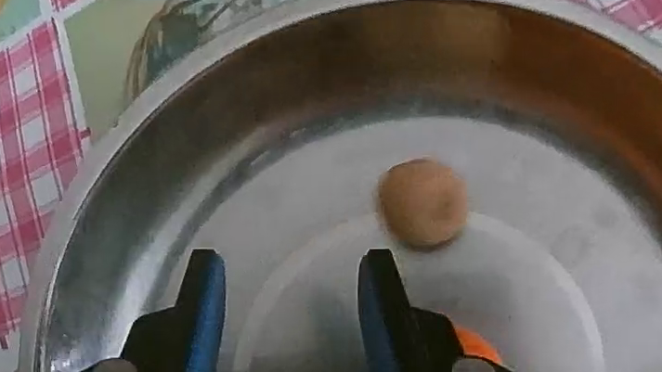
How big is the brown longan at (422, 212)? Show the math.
True size ~ 2.8 cm
Edge pixels: (422, 158), (422, 251)
Size in pixels = 251 - 158 = 93 px
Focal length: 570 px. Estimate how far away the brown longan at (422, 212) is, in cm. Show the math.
Depth = focal length * true size / size in pixels = 570 * 2.8 / 93 = 17.2 cm
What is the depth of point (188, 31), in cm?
21.4
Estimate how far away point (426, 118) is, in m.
0.175
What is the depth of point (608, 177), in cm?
15.2
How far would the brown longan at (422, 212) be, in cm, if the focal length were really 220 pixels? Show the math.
Depth = focal length * true size / size in pixels = 220 * 2.8 / 93 = 6.6 cm
